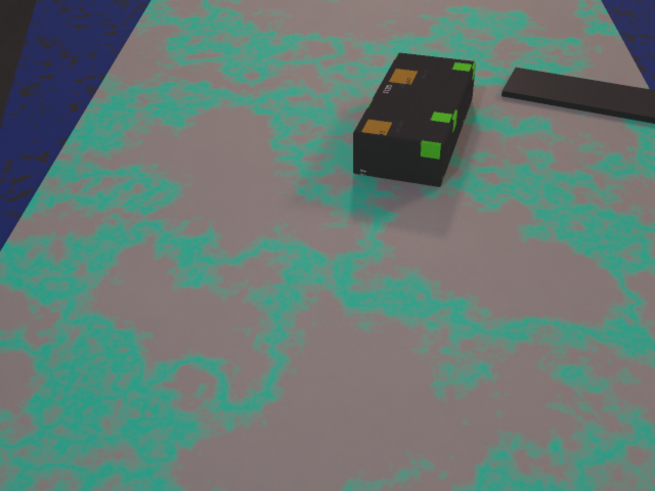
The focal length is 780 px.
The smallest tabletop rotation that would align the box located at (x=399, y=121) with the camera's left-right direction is 72°.
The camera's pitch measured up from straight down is 51°.
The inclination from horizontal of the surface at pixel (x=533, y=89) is 0°.
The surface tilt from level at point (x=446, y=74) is 0°.
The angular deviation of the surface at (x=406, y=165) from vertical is 0°.
